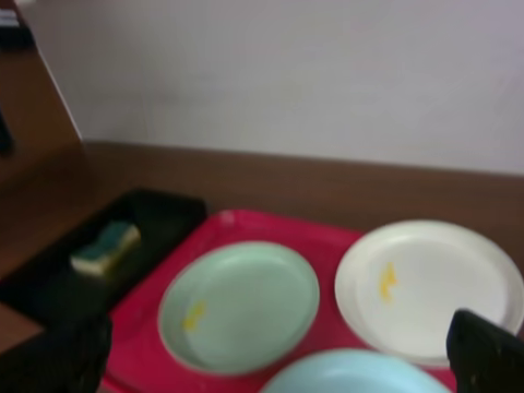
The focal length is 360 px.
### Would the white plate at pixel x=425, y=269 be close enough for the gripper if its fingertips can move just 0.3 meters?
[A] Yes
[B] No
B

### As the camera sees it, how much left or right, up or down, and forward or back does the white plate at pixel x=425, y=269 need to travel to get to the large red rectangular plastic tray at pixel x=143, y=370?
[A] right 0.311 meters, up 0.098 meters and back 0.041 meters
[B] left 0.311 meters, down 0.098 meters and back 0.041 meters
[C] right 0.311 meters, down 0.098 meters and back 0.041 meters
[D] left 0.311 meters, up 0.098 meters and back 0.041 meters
B

